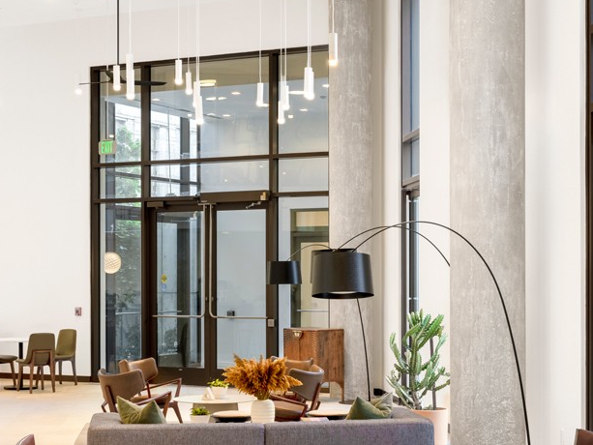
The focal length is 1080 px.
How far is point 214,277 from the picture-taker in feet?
53.4

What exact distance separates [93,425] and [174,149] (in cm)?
988

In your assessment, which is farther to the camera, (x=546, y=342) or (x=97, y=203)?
(x=97, y=203)

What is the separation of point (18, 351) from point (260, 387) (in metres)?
9.83

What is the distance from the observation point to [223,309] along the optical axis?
16.1 m

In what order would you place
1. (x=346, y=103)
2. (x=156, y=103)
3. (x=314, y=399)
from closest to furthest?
(x=314, y=399) < (x=346, y=103) < (x=156, y=103)

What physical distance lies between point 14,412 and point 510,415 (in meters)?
7.30

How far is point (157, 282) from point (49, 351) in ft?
6.37

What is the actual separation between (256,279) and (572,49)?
29.2 feet

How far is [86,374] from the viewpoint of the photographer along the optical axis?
16.8m

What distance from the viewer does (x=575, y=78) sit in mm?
7778

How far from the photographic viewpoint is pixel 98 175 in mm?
17038

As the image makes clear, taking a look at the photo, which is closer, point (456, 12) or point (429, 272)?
point (456, 12)

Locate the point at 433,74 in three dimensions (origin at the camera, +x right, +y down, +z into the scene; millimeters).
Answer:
(1500, -1608, 11877)

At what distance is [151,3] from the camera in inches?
632

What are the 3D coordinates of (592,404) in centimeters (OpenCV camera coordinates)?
(211, 130, 757)

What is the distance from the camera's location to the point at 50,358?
1594cm

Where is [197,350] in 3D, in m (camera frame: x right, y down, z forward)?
(-1.50, 1.95, 16.34)

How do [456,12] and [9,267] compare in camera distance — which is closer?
[456,12]

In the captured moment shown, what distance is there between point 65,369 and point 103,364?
2.33ft

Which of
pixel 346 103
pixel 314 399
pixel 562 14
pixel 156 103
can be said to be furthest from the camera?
pixel 156 103

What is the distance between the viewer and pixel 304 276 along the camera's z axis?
15.5m

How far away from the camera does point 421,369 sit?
34.0 feet
